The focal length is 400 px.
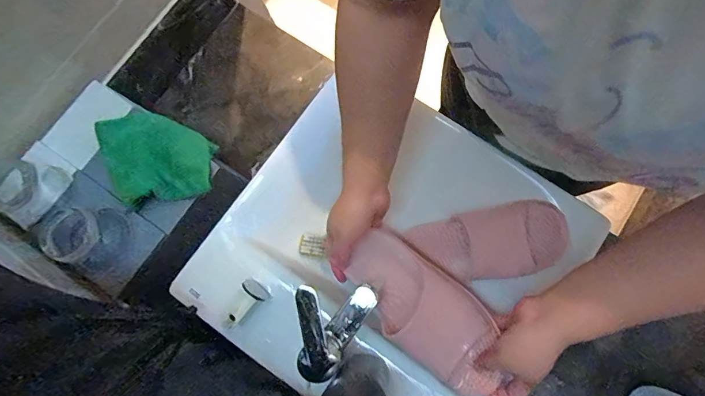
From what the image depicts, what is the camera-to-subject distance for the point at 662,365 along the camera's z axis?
606 mm

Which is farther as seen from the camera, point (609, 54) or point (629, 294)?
point (629, 294)

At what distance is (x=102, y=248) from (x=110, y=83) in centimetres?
29.2

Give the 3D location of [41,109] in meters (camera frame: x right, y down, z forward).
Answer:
(-0.451, -0.131, 0.638)

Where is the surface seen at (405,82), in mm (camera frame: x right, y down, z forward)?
(60, -129, 434)

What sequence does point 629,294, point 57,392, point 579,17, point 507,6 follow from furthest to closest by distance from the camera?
point 57,392 > point 629,294 > point 507,6 > point 579,17

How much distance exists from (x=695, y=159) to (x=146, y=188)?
0.63 m

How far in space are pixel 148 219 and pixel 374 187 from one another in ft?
1.08

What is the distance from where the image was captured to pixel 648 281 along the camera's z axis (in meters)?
0.35

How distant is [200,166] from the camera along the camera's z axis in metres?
0.63

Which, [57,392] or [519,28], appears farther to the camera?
[57,392]

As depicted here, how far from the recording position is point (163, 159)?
620mm

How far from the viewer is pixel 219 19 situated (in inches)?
31.59

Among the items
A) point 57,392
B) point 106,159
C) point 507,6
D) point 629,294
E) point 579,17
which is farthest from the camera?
point 106,159

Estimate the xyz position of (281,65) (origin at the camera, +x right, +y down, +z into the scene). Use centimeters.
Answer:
(-13.3, -25.8, 78.6)

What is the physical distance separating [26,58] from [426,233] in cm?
60.7

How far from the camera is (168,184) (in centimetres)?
61.5

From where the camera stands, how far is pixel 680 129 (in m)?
0.21

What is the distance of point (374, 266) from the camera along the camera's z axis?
1.833 ft

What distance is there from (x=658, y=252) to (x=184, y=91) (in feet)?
2.67

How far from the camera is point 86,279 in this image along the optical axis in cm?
56.7

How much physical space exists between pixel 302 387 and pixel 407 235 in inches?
9.88

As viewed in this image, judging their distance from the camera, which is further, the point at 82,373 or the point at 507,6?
the point at 82,373
